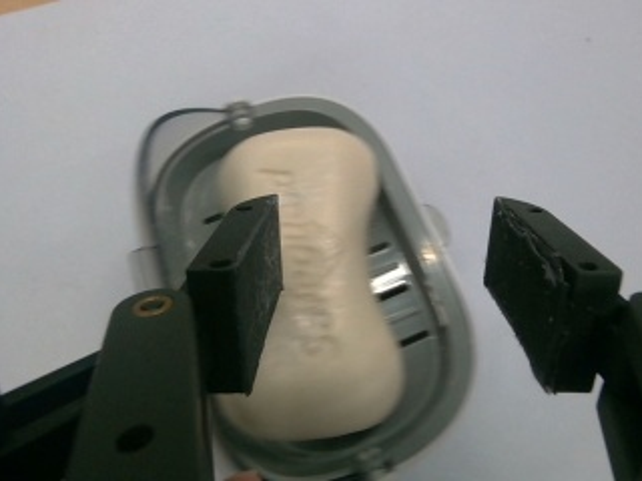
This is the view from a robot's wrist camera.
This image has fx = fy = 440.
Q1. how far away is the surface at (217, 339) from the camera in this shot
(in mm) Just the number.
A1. 77

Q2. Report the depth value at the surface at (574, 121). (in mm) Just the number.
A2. 211

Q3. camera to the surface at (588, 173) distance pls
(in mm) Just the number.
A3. 200

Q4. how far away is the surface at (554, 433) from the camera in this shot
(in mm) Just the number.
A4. 160

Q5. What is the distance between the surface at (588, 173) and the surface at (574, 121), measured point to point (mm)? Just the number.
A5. 30

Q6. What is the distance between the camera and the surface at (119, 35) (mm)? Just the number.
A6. 221

